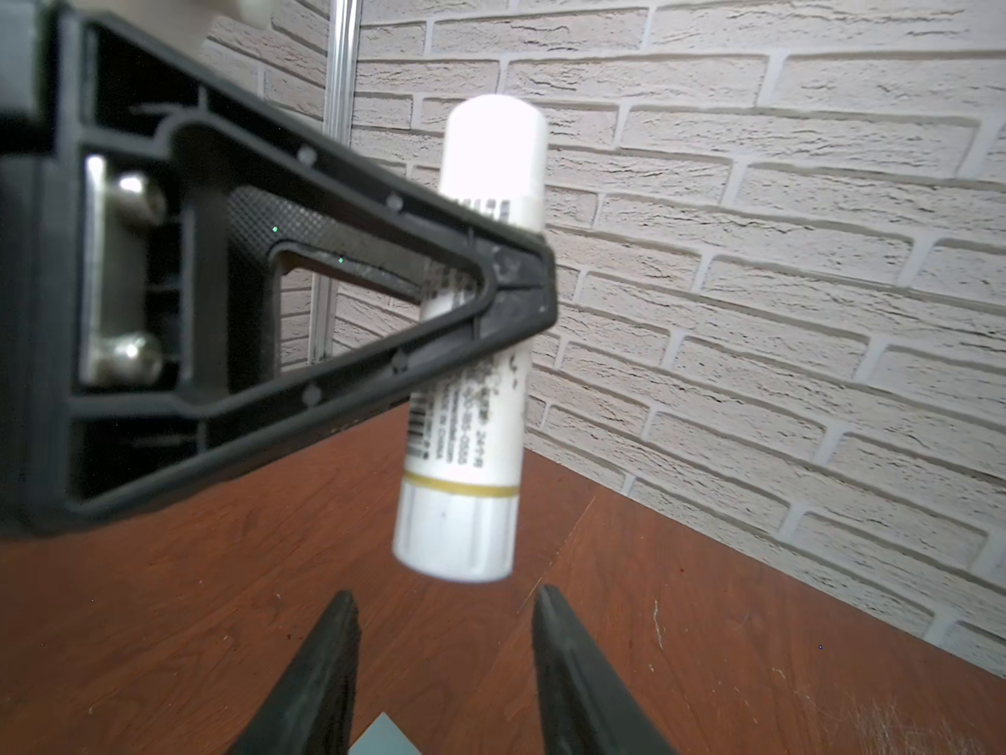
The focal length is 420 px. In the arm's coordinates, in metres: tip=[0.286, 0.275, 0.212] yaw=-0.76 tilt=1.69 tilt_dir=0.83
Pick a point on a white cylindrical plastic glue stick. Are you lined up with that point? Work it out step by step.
White cylindrical plastic glue stick: at (459, 496)
Going straight down, the gripper lands at: (440, 610)
Error right in the image ≈ -0.001 m
Error up in the image ≈ -0.006 m (measured parallel to the ground, though from here the point appears above the landing spot)
Image right, in the arm's axes = (cos(yaw), sin(yaw)) = (cos(-0.76), sin(-0.76)) = (0.725, -0.689)
Image up, in the arm's axes = (-sin(yaw), cos(yaw)) = (0.689, 0.725)
Move = error right · image right + error up · image up = -0.001 · (0.725, -0.689) + (-0.006) · (0.689, 0.725) = (-0.005, -0.004) m
Target = tip + move = (0.286, 0.275) + (-0.005, -0.004) = (0.281, 0.271) m
Distance to move = √((-0.005)² + (-0.004)²) = 0.006 m
Lined up (within 0.02 m)? 0.006 < 0.02, so yes
